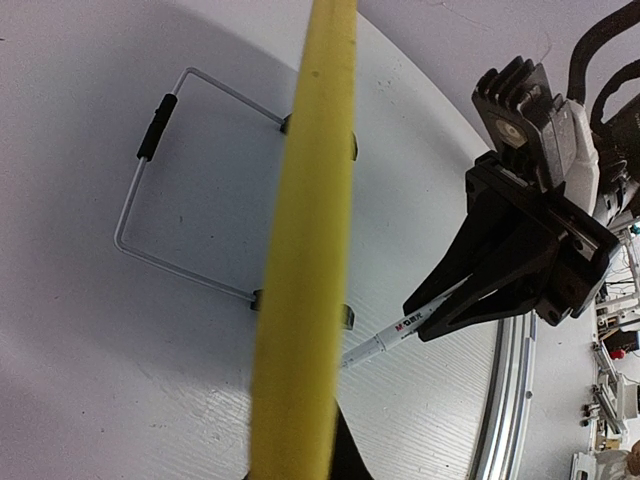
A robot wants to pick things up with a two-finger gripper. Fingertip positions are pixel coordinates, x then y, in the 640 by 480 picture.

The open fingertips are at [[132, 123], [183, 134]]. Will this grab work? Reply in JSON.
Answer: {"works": true}

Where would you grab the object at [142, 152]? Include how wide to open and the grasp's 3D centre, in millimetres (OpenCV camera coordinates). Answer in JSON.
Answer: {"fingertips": [[133, 130], [175, 144]], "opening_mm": 34, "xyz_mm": [-112, -69, 219]}

